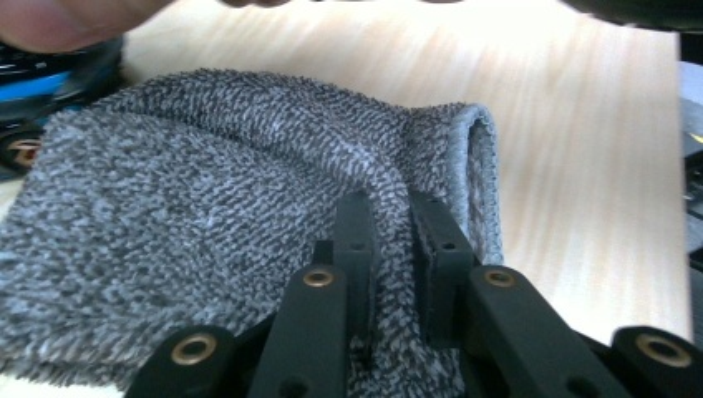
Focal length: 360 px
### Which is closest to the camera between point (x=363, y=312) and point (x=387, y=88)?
Point (x=363, y=312)

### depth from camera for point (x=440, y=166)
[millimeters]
98 mm

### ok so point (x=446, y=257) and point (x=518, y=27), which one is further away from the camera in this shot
Point (x=518, y=27)

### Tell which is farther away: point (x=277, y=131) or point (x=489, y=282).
Point (x=277, y=131)

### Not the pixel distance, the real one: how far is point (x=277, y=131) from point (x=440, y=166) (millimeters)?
47 mm

